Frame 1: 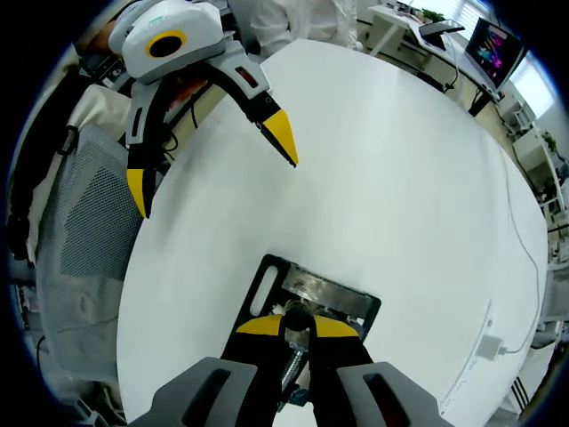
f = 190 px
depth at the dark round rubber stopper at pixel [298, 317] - 12.1cm
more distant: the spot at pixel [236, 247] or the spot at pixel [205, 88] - the spot at pixel [205, 88]
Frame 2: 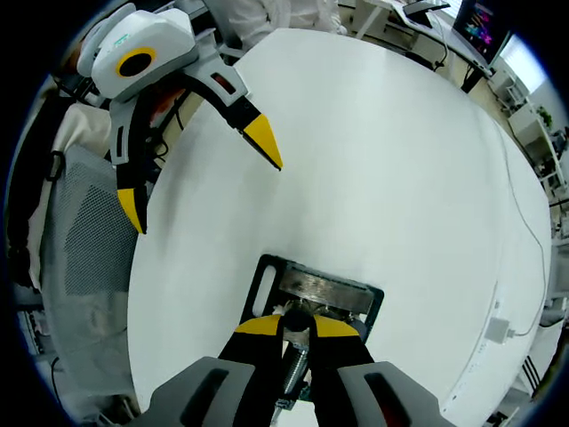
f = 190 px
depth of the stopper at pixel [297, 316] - 12.0cm
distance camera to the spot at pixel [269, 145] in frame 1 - 22.3cm
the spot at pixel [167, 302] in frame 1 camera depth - 18.3cm
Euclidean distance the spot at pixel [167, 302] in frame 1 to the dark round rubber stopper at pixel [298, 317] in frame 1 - 17.5cm
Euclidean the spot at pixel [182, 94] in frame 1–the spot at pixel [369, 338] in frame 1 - 31.5cm
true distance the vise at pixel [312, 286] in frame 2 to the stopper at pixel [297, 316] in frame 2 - 3.1cm
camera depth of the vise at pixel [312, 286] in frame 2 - 14.4cm
